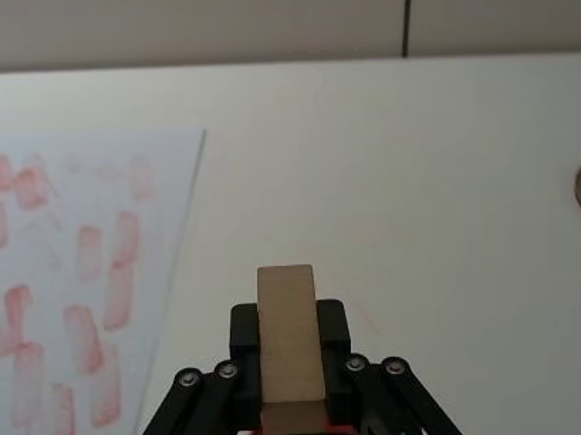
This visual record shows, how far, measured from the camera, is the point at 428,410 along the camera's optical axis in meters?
0.136

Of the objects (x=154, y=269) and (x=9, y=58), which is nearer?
(x=154, y=269)

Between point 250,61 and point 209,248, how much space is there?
18.9cm

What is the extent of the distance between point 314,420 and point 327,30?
32.6 centimetres

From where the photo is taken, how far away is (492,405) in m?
0.242

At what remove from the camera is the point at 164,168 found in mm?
353

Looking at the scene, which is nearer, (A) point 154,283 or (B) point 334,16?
(A) point 154,283

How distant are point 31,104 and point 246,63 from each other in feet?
0.546

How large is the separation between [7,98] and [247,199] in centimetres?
22.5

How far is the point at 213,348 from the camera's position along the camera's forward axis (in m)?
0.269

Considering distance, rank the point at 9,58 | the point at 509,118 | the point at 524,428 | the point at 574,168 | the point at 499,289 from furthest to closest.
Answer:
the point at 9,58, the point at 509,118, the point at 574,168, the point at 499,289, the point at 524,428

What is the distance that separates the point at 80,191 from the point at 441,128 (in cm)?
23.2

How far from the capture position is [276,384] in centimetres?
15.2

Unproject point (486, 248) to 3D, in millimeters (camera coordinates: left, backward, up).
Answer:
(-102, -298, -16)

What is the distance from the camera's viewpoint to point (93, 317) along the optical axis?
283mm

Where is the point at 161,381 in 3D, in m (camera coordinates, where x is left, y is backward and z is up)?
(0.059, -0.259, -0.075)

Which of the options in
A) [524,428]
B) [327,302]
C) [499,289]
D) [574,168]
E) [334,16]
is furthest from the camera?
[334,16]

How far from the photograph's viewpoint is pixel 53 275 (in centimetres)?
30.2

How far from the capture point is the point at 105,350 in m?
0.271

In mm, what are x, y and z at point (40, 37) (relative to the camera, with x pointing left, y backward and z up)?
(199, -428, 143)

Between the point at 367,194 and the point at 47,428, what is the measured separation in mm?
201

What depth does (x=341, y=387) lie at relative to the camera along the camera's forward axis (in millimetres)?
148

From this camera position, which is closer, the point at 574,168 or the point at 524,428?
the point at 524,428
